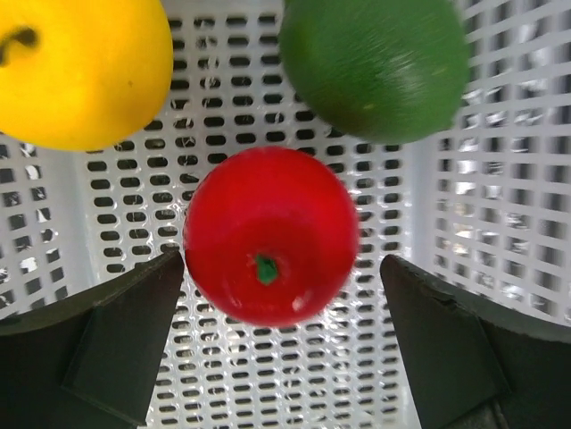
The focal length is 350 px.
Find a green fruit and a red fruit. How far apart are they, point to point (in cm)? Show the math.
Green fruit: pixel (377, 66), depth: about 12.0 cm
Red fruit: pixel (272, 228), depth: about 12.4 cm
Offset across the image: about 6.7 cm
Depth offset = 12.4 - 12.0 = 0.4 cm
Distance = sqrt(offset across the image^2 + depth offset^2) = sqrt(6.7^2 + 0.4^2) = 6.7 cm
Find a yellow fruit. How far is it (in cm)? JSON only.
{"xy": [86, 66], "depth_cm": 10.4}
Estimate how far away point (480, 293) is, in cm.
16.6
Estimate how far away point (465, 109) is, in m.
0.161
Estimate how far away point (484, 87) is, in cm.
14.9
